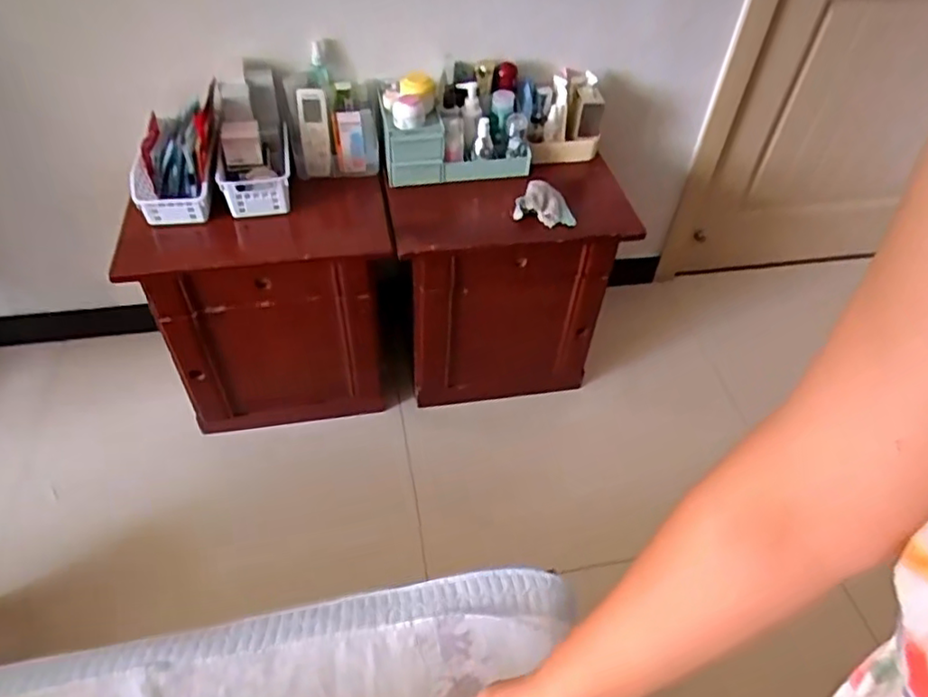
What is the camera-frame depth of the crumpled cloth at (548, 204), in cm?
118.6
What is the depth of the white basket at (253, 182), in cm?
116.0
